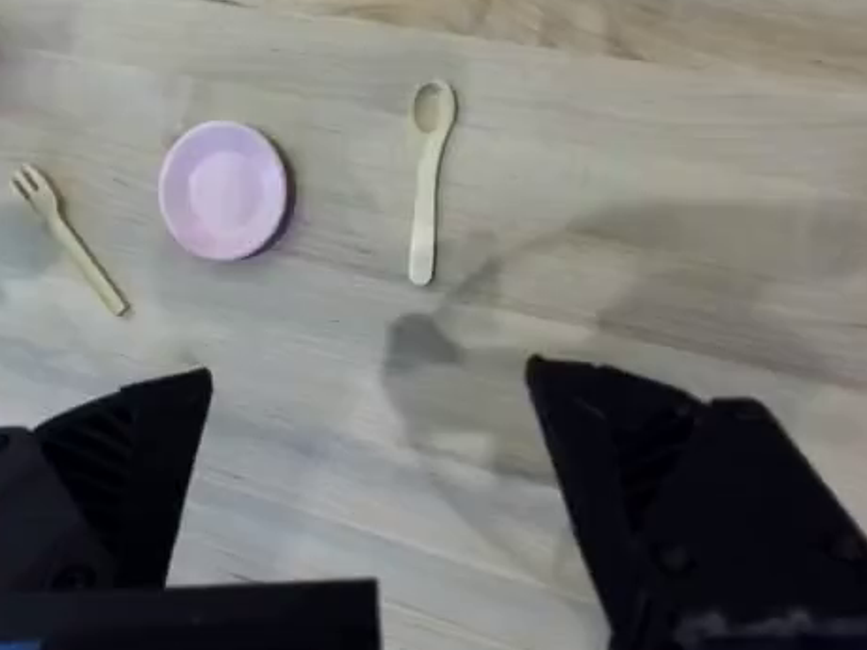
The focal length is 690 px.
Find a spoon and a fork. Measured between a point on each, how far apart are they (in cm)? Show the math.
Spoon: at (436, 106), depth ≈ 37.0 cm
Fork: at (34, 189), depth ≈ 43.8 cm
Offset in the image plane ≈ 25.0 cm
Depth offset = 43.8 - 37.0 = 6.8 cm
Straight-line distance = sqrt(offset in the image plane^2 + depth offset^2) = sqrt(25.0^2 + 6.8^2) = 25.9 cm
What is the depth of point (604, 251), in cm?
35.6
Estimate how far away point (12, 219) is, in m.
0.445
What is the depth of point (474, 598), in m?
0.390
